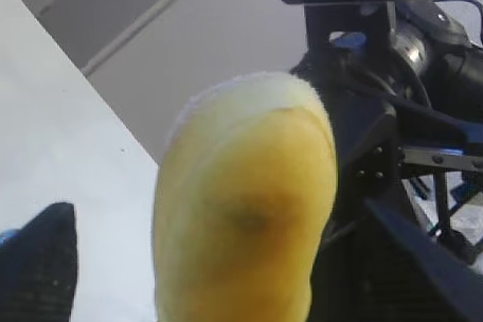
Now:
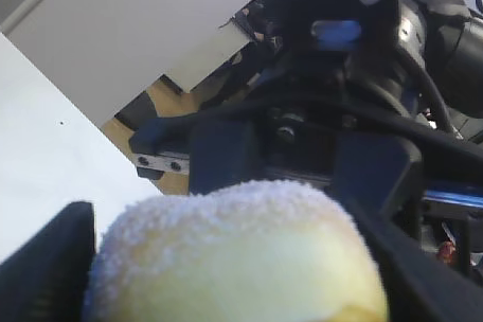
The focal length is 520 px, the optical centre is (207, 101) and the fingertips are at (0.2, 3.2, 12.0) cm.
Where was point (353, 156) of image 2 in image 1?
[352, 113]
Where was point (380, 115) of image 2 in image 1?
[375, 90]
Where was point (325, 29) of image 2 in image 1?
[340, 37]
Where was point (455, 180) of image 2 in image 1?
[427, 139]
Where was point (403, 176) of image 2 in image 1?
[378, 120]
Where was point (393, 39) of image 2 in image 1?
[387, 43]
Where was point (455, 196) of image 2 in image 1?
[425, 148]
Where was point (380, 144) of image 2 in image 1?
[367, 102]
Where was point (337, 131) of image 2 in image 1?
[339, 98]
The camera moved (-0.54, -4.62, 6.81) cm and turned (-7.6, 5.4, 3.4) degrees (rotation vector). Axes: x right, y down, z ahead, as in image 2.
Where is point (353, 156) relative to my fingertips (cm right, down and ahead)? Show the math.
Same point in image 1: (352, 113)
Lens distortion: small
With the camera's turn undone = (352, 113) rotated by (7.6, -5.4, -3.4) degrees = (300, 37)
Disparity in y = 37 - 156 = -119 px
Pixels from centre = 37 - 101 = -64 px
Depth = (focal length × move down - pixels from centre × move ahead) / disparity = (520 × (-4.62) - (-64) × 6.81) / (-119) = (-2402.4 - (-435.84)) / (-119) = -1966.56 / (-119) = 16.5 cm
Right of the camera = (x - centre x) × depth / focal length = (353 - 207) × 16.5 / 520 = 4.6 cm
Down from the camera = (y - centre y) × depth / focal length = (156 - 101) × 16.5 / 520 = 1.7 cm
Offset = (right, down, depth) - fingertips = (4.6, 1.7, 16.5) - (0.2, 3.2, 12.0) = (4.4, -1.5, 4.5) cm
Would the fingertips close on that exact spot? no
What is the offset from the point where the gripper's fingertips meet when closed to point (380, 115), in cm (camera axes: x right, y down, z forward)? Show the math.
Same point in image 1: (375, 90)
Lens distortion: small
With the camera's turn undone = (375, 90) rotated by (7.6, -5.4, -3.4) degrees = (321, 13)
Disparity in y = 13 - 115 = -102 px
Pixels from centre = 13 - 101 = -88 px
Depth = (focal length × move down - pixels from centre × move ahead) / disparity = (520 × (-4.62) - (-88) × 6.81) / (-102) = (-2402.4 - (-599.28)) / (-102) = -1803.12 / (-102) = 17.7 cm
Right of the camera = (x - centre x) × depth / focal length = (380 - 207) × 17.7 / 520 = 5.9 cm
Down from the camera = (y - centre y) × depth / focal length = (115 - 101) × 17.7 / 520 = 0.5 cm
Offset = (right, down, depth) - fingertips = (5.9, 0.5, 17.7) - (0.2, 3.2, 12.0) = (5.7, -2.7, 5.7) cm
Would the fingertips close on that exact spot? no
